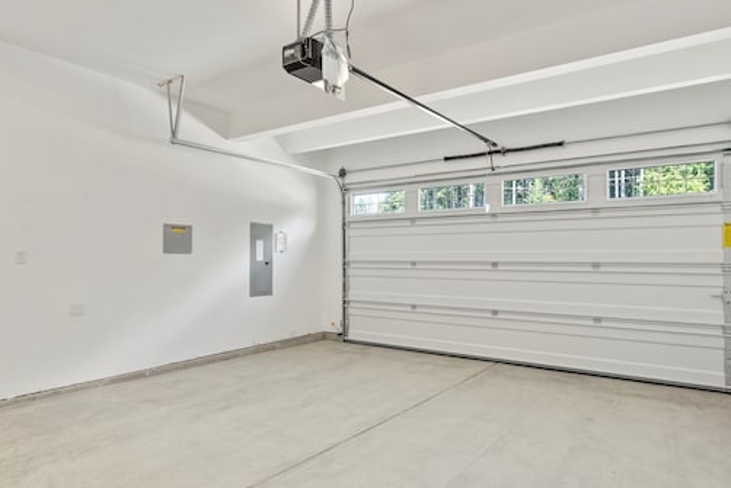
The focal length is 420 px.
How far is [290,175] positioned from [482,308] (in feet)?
11.7

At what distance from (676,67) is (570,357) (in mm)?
3127

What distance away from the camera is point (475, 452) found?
8.83 feet

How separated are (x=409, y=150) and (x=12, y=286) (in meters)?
4.67

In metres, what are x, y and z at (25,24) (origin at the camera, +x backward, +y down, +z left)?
(-3.83, -1.76, 2.72)

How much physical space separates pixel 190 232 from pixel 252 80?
6.57 feet

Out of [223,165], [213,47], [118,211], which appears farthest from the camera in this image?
[223,165]

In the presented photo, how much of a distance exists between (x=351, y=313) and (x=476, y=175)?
2.90m

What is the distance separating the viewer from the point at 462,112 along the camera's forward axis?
4658 millimetres

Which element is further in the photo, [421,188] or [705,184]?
[421,188]

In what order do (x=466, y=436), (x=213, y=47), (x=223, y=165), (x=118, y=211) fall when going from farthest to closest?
(x=223, y=165)
(x=118, y=211)
(x=213, y=47)
(x=466, y=436)

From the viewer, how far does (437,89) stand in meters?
3.68

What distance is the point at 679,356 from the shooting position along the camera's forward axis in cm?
408

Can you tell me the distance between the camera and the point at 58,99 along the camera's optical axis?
4480 millimetres

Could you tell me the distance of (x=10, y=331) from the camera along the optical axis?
405 centimetres

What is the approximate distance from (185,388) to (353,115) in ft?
10.7

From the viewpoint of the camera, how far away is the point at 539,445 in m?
2.77

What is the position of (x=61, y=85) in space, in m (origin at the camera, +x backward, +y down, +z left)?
(-4.50, -1.52, 2.90)

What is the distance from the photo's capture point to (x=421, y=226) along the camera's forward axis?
6.08 meters

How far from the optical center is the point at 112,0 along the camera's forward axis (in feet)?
11.2

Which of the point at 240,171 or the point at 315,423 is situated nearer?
the point at 315,423

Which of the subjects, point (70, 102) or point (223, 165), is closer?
point (70, 102)

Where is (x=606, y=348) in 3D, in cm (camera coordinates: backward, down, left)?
(-449, 119, -273)
